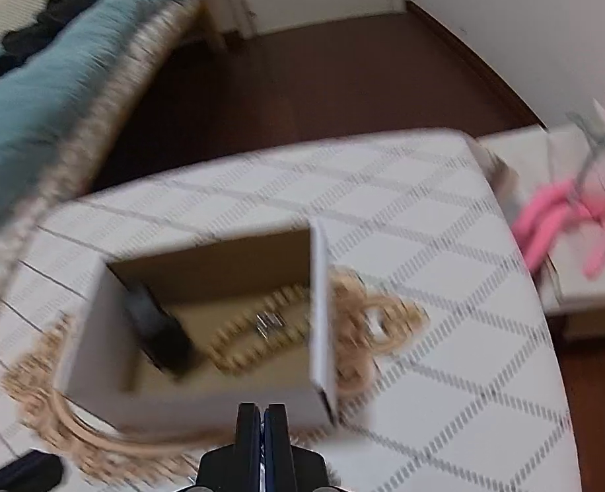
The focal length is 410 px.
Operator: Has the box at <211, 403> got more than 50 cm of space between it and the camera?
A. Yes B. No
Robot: B.
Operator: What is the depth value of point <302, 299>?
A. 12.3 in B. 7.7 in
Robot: A.
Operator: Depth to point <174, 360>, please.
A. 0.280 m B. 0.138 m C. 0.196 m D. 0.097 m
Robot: A.
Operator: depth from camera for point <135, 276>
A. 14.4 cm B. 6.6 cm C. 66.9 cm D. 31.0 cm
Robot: D.
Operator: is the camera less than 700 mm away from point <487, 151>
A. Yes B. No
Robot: A.
